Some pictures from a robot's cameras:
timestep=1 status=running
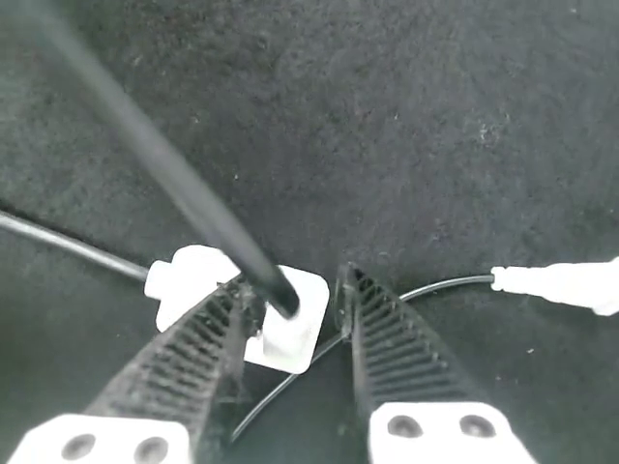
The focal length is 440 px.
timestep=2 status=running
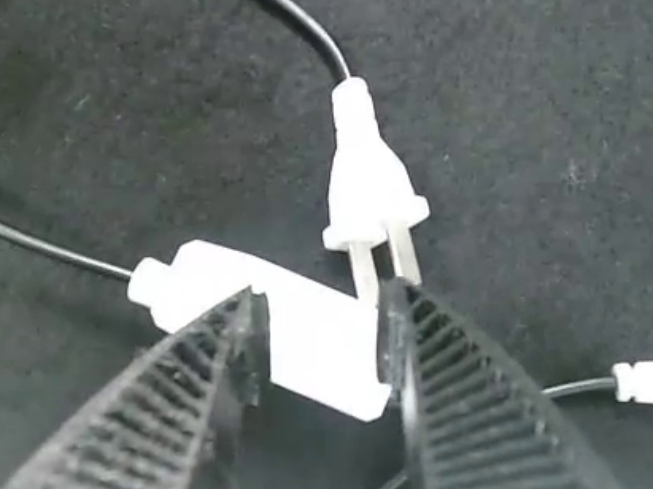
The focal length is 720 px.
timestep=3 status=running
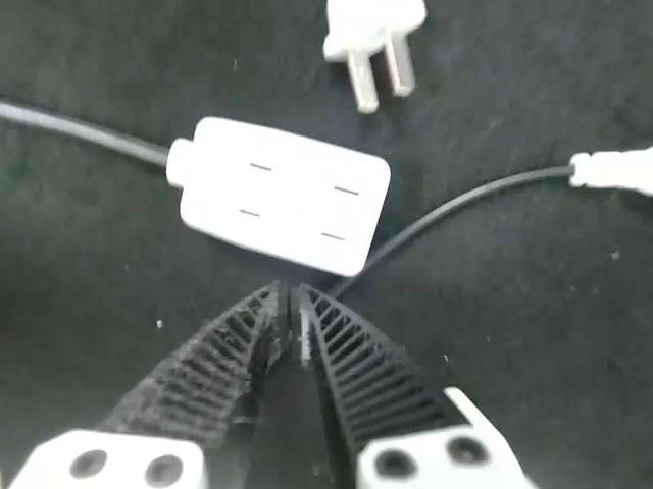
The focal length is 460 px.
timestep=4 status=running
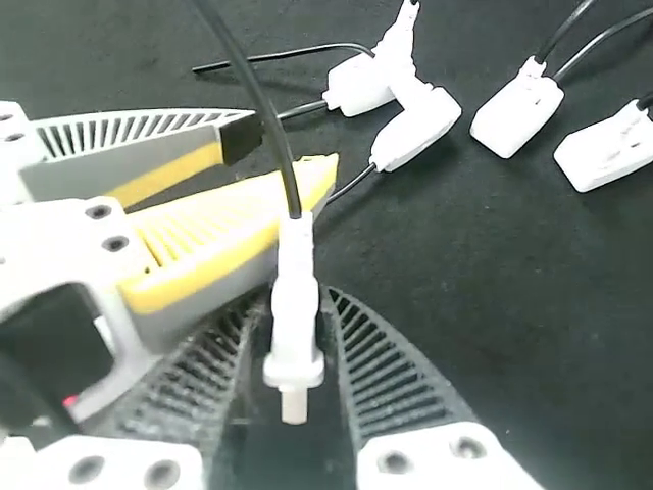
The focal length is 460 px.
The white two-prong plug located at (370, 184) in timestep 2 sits 0.160 m from the camera.
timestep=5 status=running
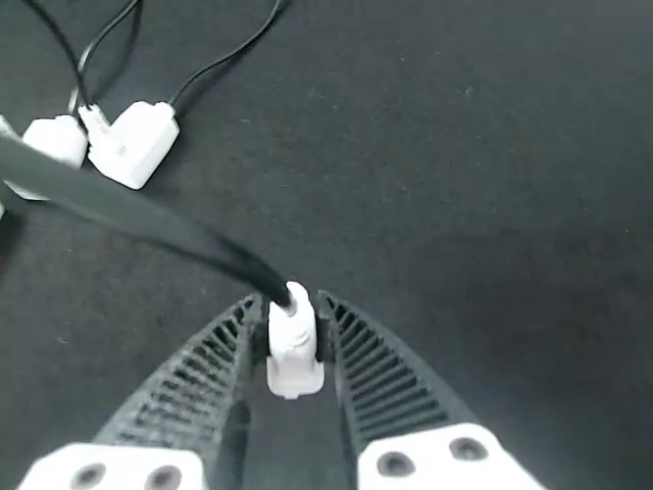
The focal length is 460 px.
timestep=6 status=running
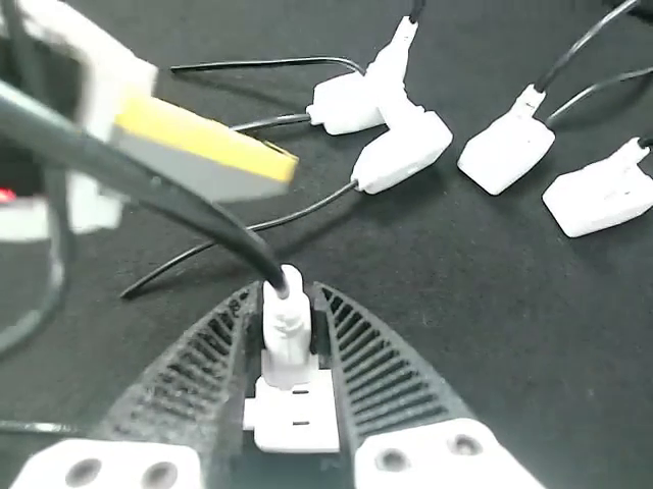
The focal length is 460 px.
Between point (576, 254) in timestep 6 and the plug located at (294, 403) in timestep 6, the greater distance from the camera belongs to point (576, 254) in timestep 6.
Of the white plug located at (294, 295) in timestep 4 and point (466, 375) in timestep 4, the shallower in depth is the white plug located at (294, 295) in timestep 4.
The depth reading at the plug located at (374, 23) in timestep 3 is 0.111 m.
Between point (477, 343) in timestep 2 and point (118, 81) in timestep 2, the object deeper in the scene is point (118, 81) in timestep 2.
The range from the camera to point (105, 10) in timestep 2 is 0.181 m.
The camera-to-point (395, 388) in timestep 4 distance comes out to 0.092 m.
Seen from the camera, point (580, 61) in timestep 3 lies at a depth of 0.119 m.
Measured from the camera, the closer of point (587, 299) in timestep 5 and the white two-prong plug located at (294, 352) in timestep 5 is the white two-prong plug located at (294, 352) in timestep 5.
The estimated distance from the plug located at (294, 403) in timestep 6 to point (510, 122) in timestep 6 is 0.168 m.
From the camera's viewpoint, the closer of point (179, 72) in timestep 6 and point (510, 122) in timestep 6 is point (510, 122) in timestep 6.
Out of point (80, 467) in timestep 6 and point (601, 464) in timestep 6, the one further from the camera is point (601, 464) in timestep 6.
